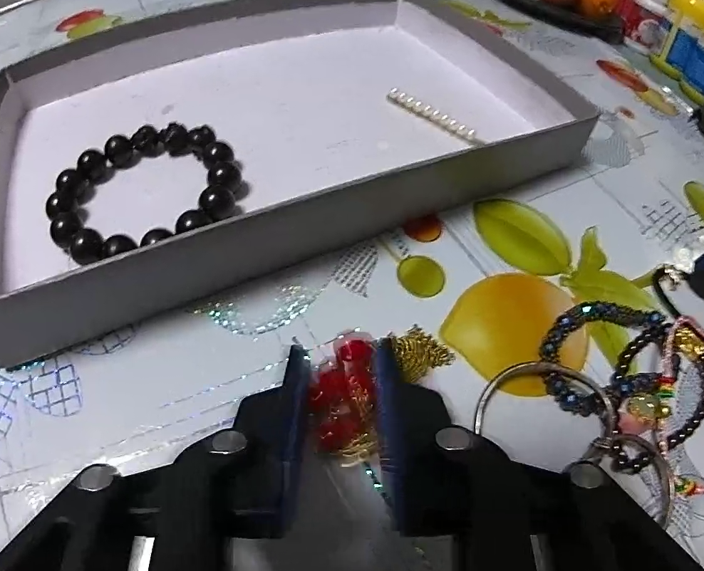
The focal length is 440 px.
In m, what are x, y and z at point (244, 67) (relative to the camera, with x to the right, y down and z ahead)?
(-0.067, -0.135, 0.243)

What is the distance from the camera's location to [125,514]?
0.216ft

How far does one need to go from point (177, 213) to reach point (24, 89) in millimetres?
161

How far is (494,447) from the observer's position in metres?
0.077

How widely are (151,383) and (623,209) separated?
23.7 cm

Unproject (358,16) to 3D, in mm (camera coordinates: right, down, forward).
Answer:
(5, -199, 283)

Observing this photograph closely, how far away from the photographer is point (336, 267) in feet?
0.532

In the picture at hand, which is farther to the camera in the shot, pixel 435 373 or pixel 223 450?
pixel 435 373

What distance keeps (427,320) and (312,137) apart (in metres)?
0.111

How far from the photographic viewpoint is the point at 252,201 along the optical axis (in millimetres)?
176

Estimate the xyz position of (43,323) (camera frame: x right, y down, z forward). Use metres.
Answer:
(-0.095, 0.014, 0.111)

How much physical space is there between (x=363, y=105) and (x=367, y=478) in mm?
189

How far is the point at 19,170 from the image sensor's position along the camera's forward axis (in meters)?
0.175

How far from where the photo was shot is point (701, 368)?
0.144 m

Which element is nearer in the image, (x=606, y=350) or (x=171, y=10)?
(x=606, y=350)

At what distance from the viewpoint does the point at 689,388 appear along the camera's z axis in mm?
142

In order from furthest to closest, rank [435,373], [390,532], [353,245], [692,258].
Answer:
[692,258] → [353,245] → [435,373] → [390,532]

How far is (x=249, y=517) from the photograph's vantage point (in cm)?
6.7

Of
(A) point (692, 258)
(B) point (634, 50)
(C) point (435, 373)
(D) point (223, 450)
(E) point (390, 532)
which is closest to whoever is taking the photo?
(D) point (223, 450)

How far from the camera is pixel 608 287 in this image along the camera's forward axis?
17.1 centimetres

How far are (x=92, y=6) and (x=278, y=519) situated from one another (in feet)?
1.595

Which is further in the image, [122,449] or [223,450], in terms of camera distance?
[122,449]

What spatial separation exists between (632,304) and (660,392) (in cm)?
5.1
